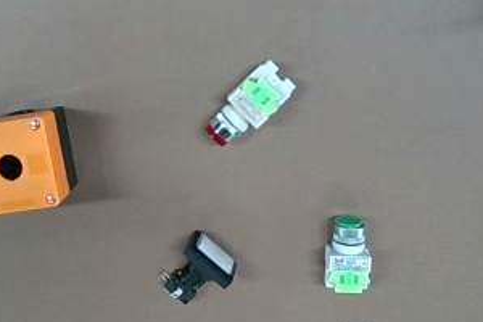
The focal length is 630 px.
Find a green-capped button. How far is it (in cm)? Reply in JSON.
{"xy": [348, 258], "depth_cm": 54.9}
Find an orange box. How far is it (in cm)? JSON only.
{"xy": [16, 163], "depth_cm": 52.7}
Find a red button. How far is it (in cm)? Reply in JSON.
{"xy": [250, 100], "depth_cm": 53.3}
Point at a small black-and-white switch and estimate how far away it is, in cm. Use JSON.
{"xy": [205, 264], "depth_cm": 55.2}
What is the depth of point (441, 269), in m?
0.57
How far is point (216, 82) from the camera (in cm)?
55.8
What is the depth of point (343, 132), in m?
0.56
